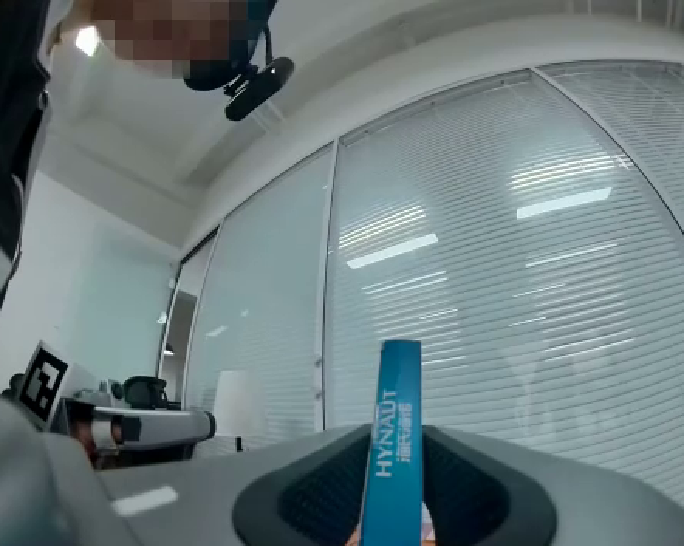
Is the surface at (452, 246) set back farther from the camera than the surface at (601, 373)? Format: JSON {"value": true}
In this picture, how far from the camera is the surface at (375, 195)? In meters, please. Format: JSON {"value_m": 0.894}
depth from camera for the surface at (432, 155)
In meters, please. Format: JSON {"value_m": 0.822}
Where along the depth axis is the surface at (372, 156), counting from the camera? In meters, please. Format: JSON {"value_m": 1.041}
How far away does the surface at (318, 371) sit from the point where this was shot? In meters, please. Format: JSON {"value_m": 0.656}
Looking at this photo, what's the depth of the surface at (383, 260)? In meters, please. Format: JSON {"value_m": 0.727}
